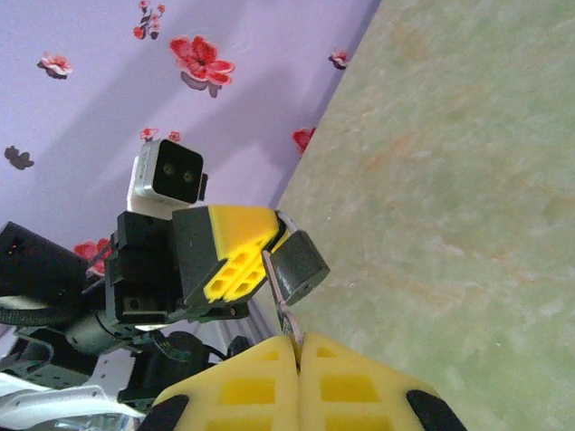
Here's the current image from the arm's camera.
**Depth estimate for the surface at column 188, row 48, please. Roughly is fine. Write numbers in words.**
Sixty-two centimetres

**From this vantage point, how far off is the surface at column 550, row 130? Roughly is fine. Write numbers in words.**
Twenty-five centimetres

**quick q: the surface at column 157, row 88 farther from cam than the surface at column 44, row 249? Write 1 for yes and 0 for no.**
1

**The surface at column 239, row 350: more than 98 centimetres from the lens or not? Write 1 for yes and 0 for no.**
0

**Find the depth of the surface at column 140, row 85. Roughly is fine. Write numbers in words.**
Sixty-one centimetres

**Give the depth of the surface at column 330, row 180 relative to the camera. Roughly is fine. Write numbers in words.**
Fifty-one centimetres

